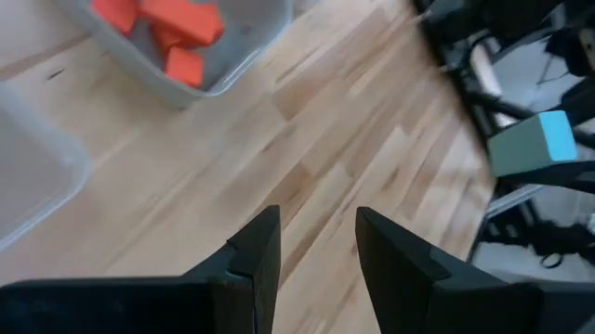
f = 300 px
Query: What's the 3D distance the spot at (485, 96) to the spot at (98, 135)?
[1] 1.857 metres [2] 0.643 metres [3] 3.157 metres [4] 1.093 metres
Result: [2]
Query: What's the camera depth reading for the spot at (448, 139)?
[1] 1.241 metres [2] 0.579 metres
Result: [2]
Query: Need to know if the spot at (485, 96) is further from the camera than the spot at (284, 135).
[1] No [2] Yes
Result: [2]
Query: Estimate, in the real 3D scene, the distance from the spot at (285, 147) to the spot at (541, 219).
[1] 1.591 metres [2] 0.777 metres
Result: [2]
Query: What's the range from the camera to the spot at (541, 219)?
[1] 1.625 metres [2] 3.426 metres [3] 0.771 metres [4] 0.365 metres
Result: [3]
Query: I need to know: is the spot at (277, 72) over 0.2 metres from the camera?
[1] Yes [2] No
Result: [1]
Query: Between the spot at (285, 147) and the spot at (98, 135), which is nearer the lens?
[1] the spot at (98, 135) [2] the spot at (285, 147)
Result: [1]
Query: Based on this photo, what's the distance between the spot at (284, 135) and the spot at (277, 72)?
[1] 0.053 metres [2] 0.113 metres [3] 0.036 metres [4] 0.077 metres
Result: [4]
